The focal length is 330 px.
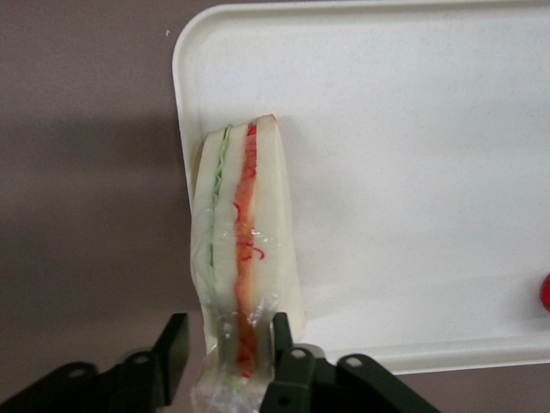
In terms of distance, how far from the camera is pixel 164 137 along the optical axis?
0.216 m

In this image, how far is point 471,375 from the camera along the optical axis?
0.968 ft

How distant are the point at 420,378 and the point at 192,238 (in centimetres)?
25.1

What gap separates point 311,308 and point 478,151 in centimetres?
16.5

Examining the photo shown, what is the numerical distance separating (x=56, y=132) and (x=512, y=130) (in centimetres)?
30.0

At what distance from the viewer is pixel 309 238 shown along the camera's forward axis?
0.789ft

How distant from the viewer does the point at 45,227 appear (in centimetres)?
23.1

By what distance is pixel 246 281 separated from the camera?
14.6 cm

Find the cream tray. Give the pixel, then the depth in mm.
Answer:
(412, 172), 229 mm

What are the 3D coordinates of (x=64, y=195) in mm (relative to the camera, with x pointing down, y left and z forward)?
(-10, 145, 225)

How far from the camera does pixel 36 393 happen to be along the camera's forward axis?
0.312 feet

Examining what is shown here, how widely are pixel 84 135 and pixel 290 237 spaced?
147 millimetres

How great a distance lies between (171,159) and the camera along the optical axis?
8.70 inches

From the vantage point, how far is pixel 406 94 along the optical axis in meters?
0.213

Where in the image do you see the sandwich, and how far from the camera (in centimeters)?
(244, 223), 15.9 centimeters

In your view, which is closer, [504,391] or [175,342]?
[175,342]

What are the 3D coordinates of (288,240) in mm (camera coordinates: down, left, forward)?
(15, -6, 174)

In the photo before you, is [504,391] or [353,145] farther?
[504,391]
